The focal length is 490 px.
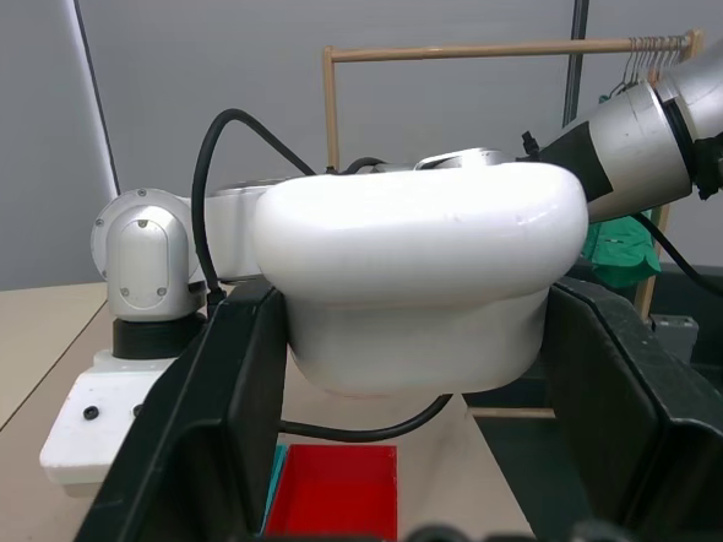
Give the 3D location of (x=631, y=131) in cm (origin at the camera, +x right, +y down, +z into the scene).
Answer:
(14.1, -7.3, 25.0)

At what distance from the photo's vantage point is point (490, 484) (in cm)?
29.9

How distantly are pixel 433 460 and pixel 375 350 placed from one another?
0.258 meters

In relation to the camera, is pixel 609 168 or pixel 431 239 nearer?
pixel 431 239

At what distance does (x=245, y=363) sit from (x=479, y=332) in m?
0.042

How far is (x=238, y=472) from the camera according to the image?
0.212 ft

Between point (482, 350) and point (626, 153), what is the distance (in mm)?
214

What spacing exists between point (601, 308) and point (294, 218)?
51mm

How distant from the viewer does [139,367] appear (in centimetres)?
25.1

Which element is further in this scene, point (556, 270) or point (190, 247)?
point (190, 247)

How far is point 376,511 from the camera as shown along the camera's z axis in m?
0.283

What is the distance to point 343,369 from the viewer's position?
0.093 meters

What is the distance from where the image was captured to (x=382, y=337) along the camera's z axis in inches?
3.51

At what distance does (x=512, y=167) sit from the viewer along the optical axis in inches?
3.14

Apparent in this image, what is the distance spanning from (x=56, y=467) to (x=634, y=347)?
0.228 metres

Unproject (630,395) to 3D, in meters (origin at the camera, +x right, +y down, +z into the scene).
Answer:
(0.035, 0.016, 0.063)

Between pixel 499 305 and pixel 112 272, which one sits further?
pixel 112 272

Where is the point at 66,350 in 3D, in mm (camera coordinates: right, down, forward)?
(-293, 79, 480)

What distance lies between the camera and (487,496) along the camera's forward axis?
29.1 cm

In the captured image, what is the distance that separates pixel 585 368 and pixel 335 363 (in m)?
0.044

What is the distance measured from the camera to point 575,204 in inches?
2.98
